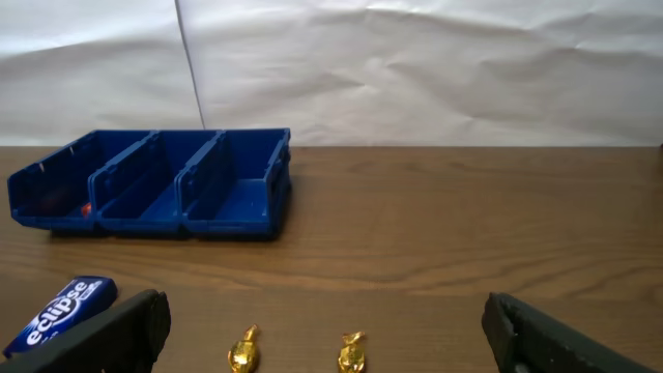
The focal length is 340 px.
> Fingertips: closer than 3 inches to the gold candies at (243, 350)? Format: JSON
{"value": false}
